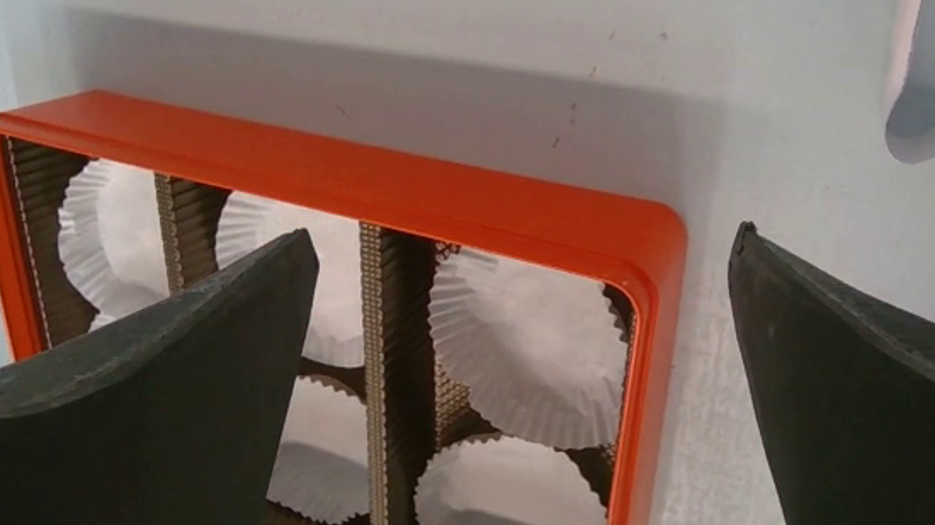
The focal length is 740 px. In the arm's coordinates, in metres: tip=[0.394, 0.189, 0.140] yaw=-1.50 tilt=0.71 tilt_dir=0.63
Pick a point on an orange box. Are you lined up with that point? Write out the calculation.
Orange box: at (599, 235)
Going straight down, the gripper lands at: (668, 113)
Error right in the image ≈ -0.012 m
Error up in the image ≈ -0.034 m
Image right, in the arm's axes = (cos(yaw), sin(yaw)) = (cos(-1.50), sin(-1.50)) = (0.071, -0.997)
Image up, in the arm's axes = (-sin(yaw), cos(yaw)) = (0.997, 0.071)
Move = error right × image right + error up × image up = -0.012 × (0.071, -0.997) + (-0.034) × (0.997, 0.071) = (-0.035, 0.010) m
Target = tip + move = (0.394, 0.189) + (-0.035, 0.010) = (0.359, 0.199) m
Distance to move = √((-0.035)² + 0.010²) = 0.036 m
Lined up (within 0.02 m)? 0.036 ≥ 0.02, so no
